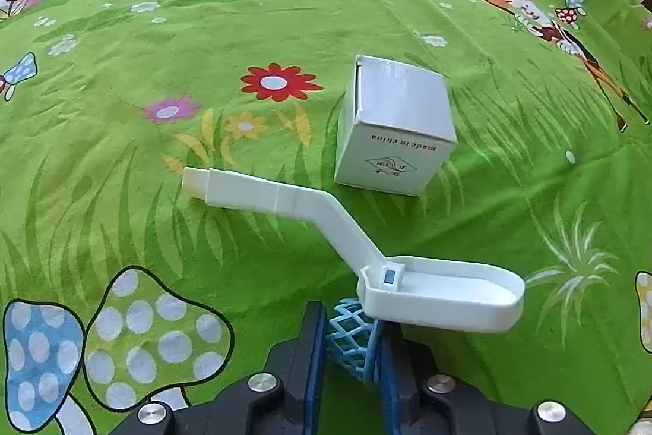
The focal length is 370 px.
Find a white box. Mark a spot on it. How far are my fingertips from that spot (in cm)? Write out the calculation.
Where the fingertips would meet: pixel (347, 311), depth ≈ 13.1 cm
White box: pixel (395, 128), depth ≈ 12.6 cm
Ahead = object depth - fingertip depth = 12.6 - 13.1 = -0.5 cm
Right of the fingertips ≈ 1.7 cm
Down from the fingertips ≈ -6.6 cm
Distance = √(ahead² + right² + down²) = √((-0.5)² + 1.7² + (-6.6)²) = 6.8 cm
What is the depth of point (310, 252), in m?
0.141
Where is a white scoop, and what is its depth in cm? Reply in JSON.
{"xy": [405, 289], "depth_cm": 8.6}
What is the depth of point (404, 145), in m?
0.133
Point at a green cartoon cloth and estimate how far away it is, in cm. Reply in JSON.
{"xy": [114, 34], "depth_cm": 17.6}
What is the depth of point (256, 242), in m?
0.137
